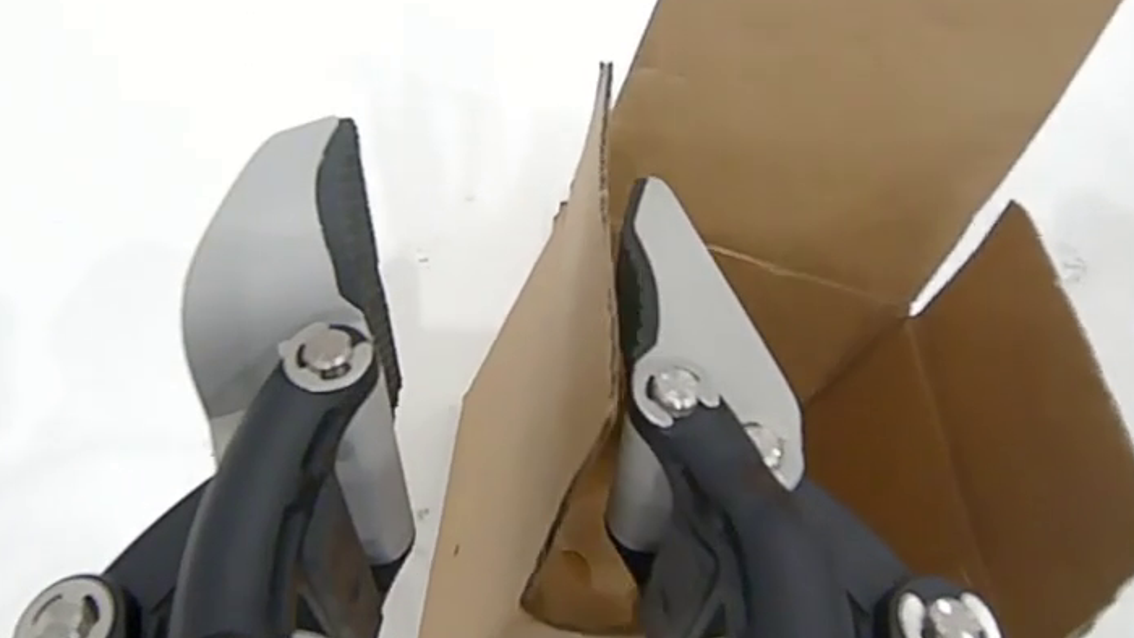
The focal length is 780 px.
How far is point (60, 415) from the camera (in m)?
0.188
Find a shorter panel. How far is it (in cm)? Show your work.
Pixel: (1035, 449)
Edge pixels: (985, 238), (1091, 624)
Size in the image = sqrt((1091 - 985)^2 + (624 - 238)^2) = 400 px
Physical size: about 6.6 cm
Distance = focal length * physical size / size in the image = 780 * 6.6 / 400 = 12.9 cm
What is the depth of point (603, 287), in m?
0.100
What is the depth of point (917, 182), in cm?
15.1
